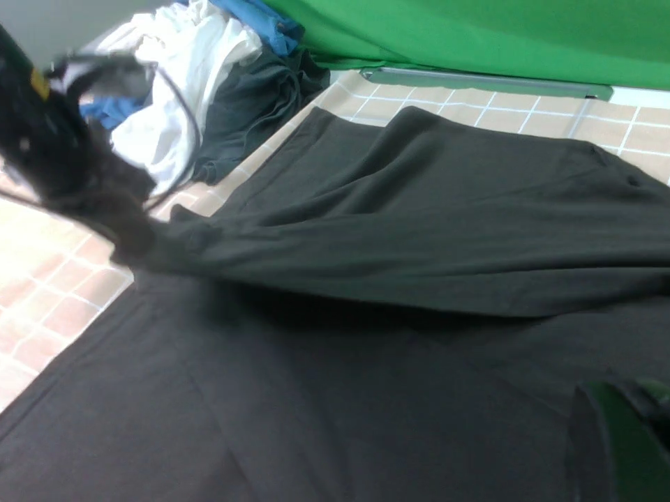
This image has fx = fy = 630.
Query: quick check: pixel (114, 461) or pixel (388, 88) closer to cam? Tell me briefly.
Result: Between pixel (114, 461) and pixel (388, 88), the one that comes first in depth is pixel (114, 461).
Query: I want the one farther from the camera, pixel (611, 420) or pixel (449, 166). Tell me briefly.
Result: Depth comparison of pixel (611, 420) and pixel (449, 166): the farther is pixel (449, 166).
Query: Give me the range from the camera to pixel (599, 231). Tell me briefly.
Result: From where the picture was taken, pixel (599, 231) is about 19.3 in away.
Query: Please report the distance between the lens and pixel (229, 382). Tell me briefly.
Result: In this image, the depth of pixel (229, 382) is roughly 18.9 in.
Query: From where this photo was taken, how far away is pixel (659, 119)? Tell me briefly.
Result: The depth of pixel (659, 119) is 22.2 in.
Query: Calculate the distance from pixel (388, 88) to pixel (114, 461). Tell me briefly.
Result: Measured in 3D, the distance from pixel (388, 88) to pixel (114, 461) is 18.6 in.
